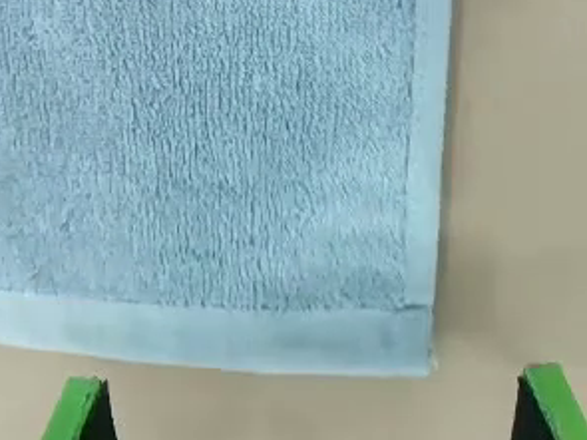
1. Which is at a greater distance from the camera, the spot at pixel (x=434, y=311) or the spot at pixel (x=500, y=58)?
The spot at pixel (x=434, y=311).
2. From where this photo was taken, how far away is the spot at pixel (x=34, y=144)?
~17.2 centimetres.
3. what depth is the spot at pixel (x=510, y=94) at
~15.9 centimetres.
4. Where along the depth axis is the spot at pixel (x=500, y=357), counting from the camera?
~18.4 centimetres.
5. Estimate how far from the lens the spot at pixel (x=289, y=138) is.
~16.7 centimetres.
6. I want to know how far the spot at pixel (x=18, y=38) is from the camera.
~16.2 centimetres.
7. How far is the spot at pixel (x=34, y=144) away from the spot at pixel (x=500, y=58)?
~11.4 centimetres.
